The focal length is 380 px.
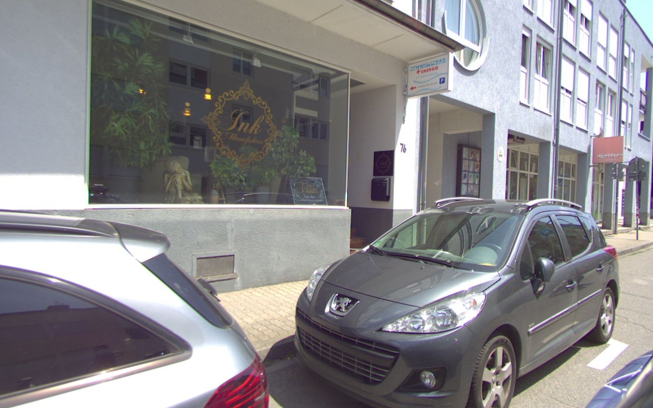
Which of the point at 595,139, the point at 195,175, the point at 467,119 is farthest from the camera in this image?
the point at 595,139

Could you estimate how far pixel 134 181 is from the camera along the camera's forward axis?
4.39 meters

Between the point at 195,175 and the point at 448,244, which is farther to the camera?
the point at 195,175

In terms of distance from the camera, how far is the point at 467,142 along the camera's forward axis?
40.6ft

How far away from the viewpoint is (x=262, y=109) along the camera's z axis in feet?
18.0

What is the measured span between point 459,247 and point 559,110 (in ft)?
37.2

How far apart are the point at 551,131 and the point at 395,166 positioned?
27.1 ft

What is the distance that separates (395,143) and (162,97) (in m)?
4.43

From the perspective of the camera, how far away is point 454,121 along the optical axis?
1134 centimetres

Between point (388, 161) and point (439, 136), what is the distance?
502 cm

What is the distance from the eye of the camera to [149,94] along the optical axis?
15.0 ft

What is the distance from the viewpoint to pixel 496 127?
33.8 ft

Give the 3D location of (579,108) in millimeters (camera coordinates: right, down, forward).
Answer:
(9777, -3547, 14803)

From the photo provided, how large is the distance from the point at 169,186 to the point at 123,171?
763mm

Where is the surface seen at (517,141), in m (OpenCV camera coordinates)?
(6.97, -2.19, 13.95)

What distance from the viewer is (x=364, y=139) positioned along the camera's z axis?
26.1 feet

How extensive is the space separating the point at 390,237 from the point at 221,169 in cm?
267

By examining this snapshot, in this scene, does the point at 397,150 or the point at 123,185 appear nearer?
the point at 123,185

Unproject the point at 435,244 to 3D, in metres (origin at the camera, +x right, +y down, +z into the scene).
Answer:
(1.33, 0.47, 4.66)

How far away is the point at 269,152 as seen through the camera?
228 inches

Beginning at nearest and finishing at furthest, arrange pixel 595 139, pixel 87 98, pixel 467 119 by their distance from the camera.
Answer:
pixel 87 98 → pixel 467 119 → pixel 595 139

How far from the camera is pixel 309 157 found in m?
6.19

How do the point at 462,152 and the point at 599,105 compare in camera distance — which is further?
the point at 599,105
